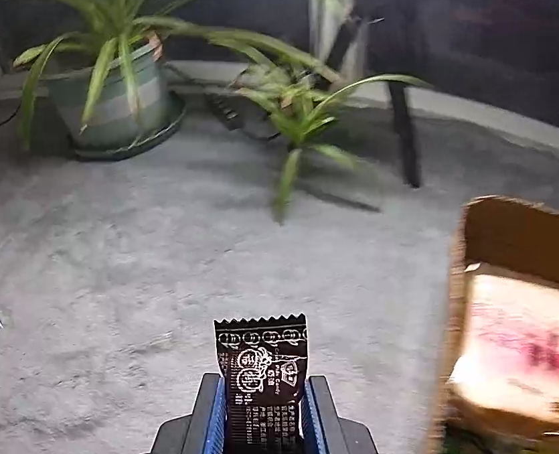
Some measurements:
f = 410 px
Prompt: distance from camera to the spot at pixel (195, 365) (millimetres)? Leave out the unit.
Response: 258

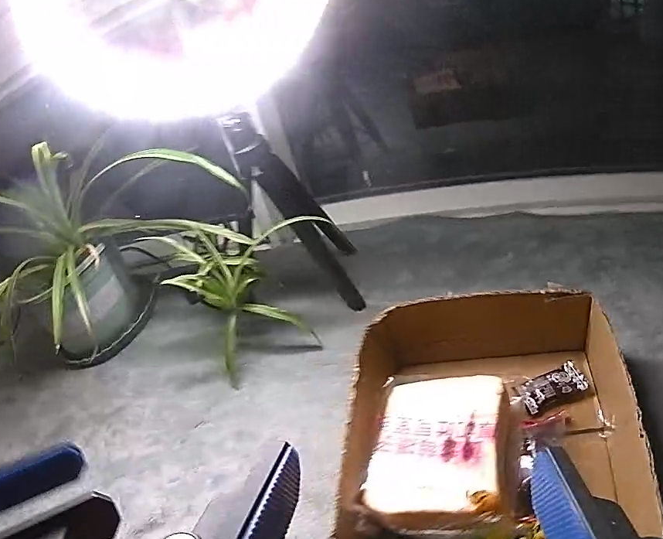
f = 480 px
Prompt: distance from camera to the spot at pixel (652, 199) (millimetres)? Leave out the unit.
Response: 455

